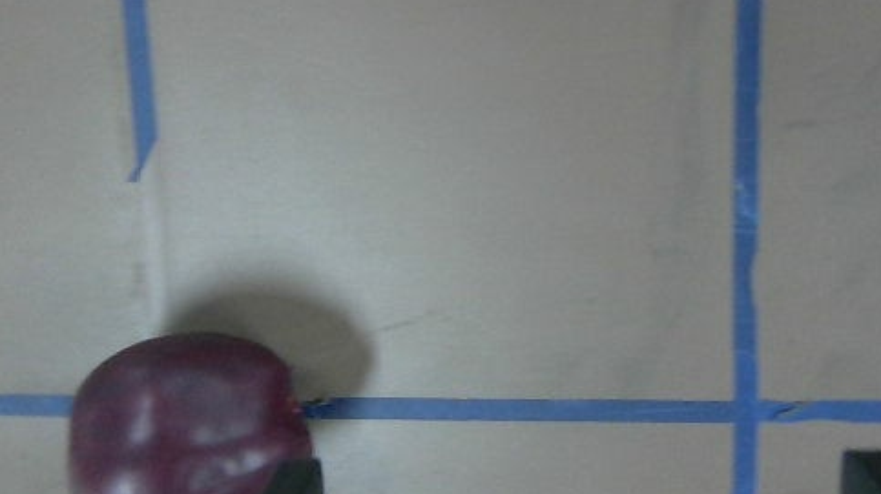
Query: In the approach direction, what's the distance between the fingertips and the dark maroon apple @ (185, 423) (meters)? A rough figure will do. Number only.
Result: 0.14
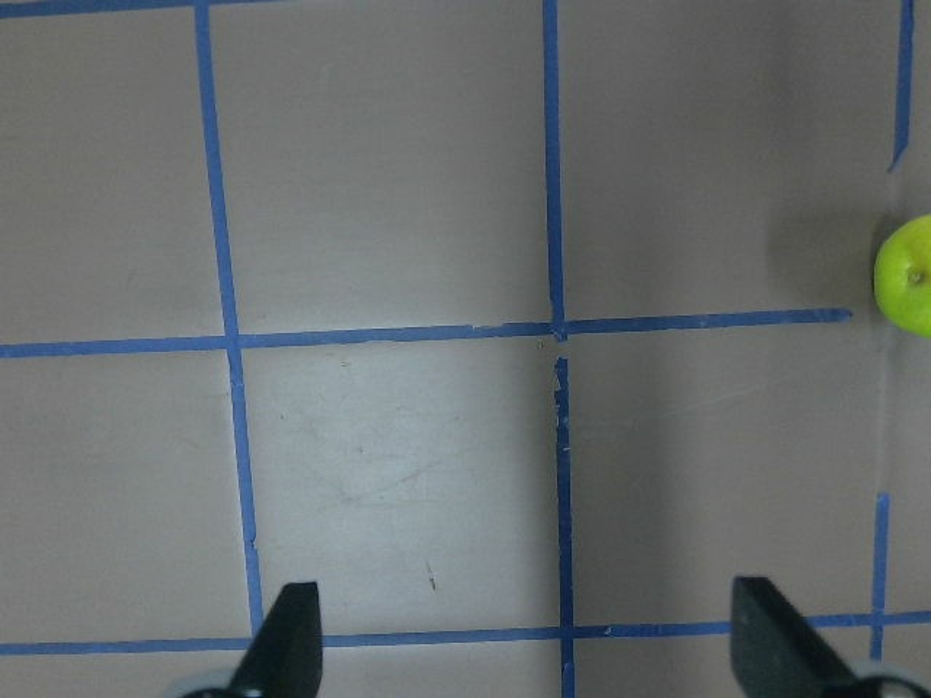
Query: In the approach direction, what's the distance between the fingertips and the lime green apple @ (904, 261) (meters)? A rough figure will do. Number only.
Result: 0.30
